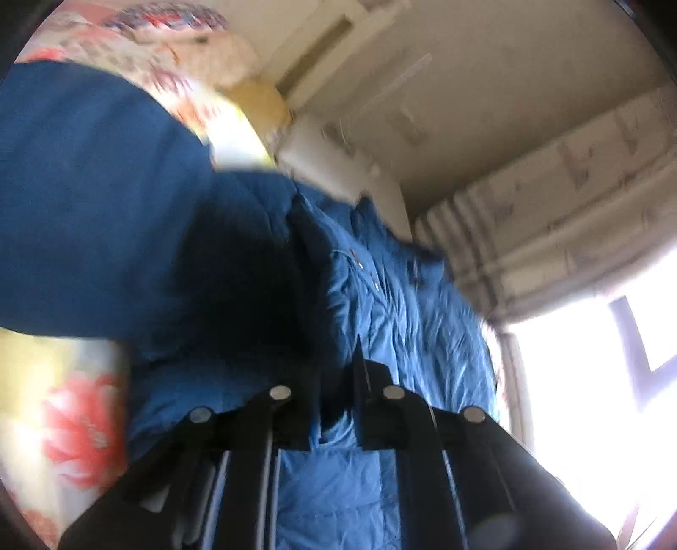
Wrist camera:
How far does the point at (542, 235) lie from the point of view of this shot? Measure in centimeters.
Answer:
Looks like 63.5 centimeters.
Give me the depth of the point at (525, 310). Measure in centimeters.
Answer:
Somewhere near 55.3 centimeters.
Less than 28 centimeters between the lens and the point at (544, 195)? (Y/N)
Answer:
N
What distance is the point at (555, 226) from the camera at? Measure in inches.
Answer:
Its depth is about 23.9 inches.
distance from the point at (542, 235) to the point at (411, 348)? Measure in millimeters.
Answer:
My estimate is 723 millimeters.
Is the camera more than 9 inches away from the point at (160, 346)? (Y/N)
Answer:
N
